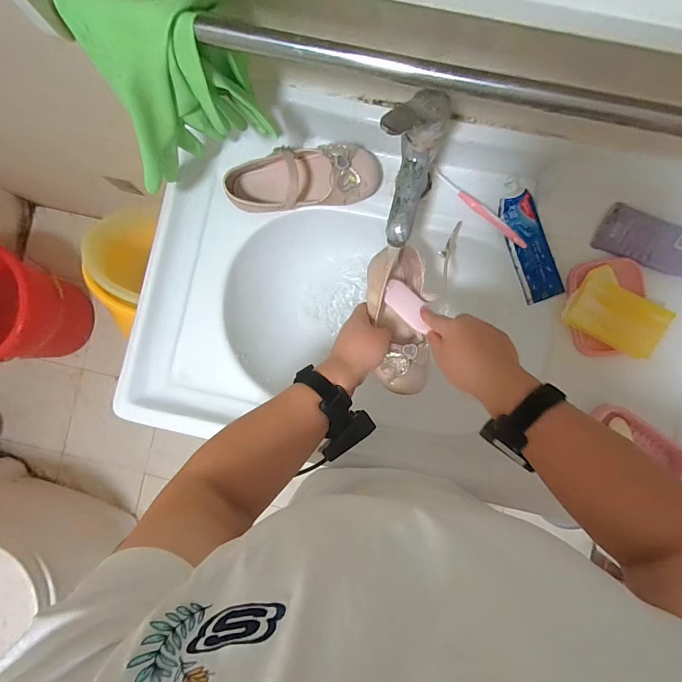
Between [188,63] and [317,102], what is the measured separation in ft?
0.618

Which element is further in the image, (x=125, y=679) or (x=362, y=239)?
(x=362, y=239)

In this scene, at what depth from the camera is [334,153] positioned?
50.5 centimetres

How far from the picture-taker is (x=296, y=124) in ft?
1.758

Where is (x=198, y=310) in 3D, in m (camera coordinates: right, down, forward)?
(-0.207, -0.042, 0.579)

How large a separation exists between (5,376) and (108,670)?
1.570 metres

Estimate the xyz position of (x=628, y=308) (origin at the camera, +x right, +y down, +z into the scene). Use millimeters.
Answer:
(366, -40, 456)

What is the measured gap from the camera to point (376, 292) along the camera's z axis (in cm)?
49.6

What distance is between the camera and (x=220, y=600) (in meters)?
0.192

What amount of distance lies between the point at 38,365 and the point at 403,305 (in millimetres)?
1387

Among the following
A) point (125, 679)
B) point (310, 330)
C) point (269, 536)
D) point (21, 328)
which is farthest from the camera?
point (21, 328)

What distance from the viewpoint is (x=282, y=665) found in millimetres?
155

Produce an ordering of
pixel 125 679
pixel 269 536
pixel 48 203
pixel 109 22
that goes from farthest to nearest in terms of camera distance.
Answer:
pixel 48 203
pixel 109 22
pixel 269 536
pixel 125 679

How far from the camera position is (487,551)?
0.727 ft

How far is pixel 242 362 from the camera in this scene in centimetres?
57.0

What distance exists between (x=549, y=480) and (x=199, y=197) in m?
0.561

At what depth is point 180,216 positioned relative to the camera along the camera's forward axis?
0.556 meters

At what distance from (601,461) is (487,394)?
11.2cm

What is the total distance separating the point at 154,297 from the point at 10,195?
1220mm

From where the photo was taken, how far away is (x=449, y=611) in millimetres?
189

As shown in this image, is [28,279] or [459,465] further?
[28,279]

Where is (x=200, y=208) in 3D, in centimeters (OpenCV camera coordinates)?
(-19.5, -18.5, 56.8)
